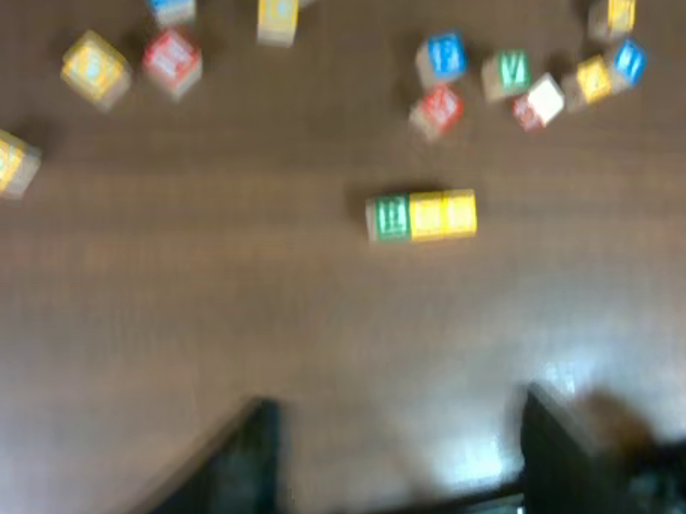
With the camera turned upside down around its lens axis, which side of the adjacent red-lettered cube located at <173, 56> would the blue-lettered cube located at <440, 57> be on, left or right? left
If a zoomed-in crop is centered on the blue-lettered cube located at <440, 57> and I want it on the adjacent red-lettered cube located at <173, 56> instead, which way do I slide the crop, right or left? left
